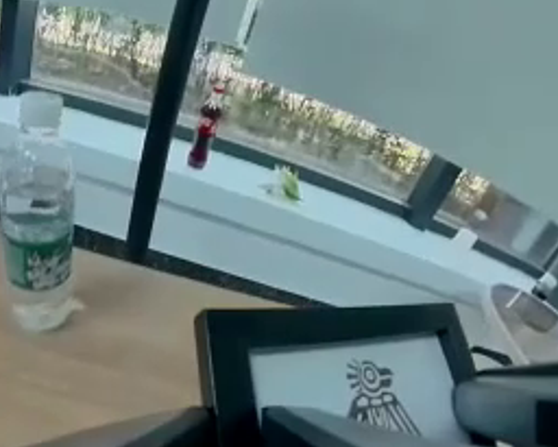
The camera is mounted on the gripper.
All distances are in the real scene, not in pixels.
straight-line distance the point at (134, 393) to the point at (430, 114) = 110.5 cm
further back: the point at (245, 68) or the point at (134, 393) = the point at (245, 68)
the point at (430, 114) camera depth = 101.9 cm
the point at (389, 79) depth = 96.6 cm
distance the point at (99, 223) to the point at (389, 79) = 101.6 cm
